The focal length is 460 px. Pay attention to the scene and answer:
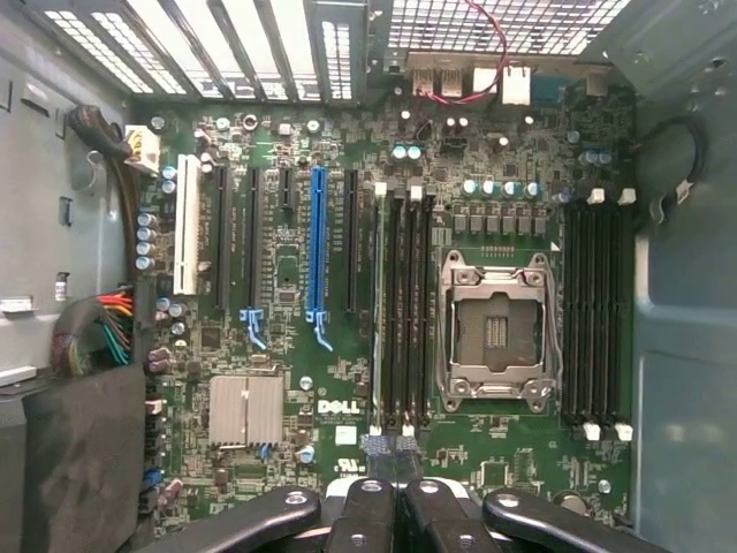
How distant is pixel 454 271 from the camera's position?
0.955 ft

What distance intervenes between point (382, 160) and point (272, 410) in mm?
175

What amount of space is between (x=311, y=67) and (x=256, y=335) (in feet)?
0.522

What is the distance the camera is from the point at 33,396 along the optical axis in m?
0.178

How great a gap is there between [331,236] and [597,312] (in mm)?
180

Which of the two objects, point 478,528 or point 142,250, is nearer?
point 478,528

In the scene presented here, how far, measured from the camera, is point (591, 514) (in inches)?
11.44

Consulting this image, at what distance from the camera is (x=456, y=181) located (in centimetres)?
29.7

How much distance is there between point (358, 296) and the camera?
29.4 cm

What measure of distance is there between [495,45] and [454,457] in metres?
0.252

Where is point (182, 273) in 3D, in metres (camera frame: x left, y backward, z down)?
(0.114, -0.278, -0.005)

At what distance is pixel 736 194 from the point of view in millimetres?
222

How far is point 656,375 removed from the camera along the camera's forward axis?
0.275 m

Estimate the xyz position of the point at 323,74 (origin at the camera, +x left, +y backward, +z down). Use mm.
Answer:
(25, -251, -115)

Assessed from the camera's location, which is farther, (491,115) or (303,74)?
(491,115)

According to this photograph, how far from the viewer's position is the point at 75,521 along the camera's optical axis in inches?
8.01

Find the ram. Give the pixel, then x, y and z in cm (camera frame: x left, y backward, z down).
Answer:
(378, 311), at (-0.7, -28.9, 1.9)

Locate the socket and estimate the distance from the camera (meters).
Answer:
(495, 328), 0.294 meters

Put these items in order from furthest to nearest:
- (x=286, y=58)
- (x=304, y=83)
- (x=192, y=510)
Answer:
1. (x=192, y=510)
2. (x=304, y=83)
3. (x=286, y=58)
